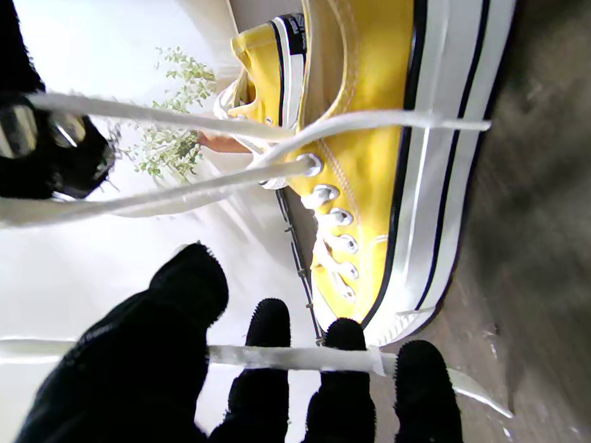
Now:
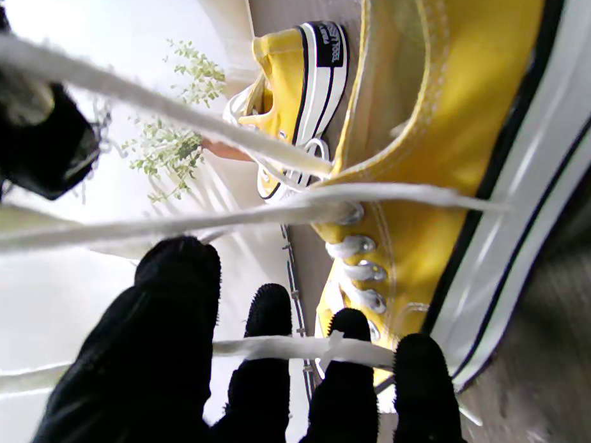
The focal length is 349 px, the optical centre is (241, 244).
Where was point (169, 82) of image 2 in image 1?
[162, 87]
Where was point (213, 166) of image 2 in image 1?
[211, 161]
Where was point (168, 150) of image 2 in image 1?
[169, 150]
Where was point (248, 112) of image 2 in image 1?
[236, 104]
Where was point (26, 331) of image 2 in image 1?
[57, 329]
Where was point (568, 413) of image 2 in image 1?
[505, 305]
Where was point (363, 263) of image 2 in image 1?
[333, 210]
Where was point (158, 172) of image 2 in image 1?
[161, 171]
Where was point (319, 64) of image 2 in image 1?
[291, 52]
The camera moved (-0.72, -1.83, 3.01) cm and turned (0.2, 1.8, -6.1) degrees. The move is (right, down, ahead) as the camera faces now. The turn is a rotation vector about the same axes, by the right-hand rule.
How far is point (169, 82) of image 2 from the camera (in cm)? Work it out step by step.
Match in image 1: (162, 87)
Lens distortion: small
With the camera's turn undone = (162, 87) rotated by (-0.2, -1.8, 6.1) degrees = (168, 79)
Shift in y = 79 - 82 = -3 px, too small to triangulate
Depth by eye ≈ 53.2 cm
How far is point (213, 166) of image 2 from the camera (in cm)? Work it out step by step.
Match in image 1: (211, 161)
Lens distortion: small
With the camera's turn undone = (211, 161) rotated by (-0.2, -1.8, 6.1) degrees = (209, 159)
Shift in y = 159 - 166 = -7 px, too small to triangulate
Depth by eye ≈ 50.7 cm
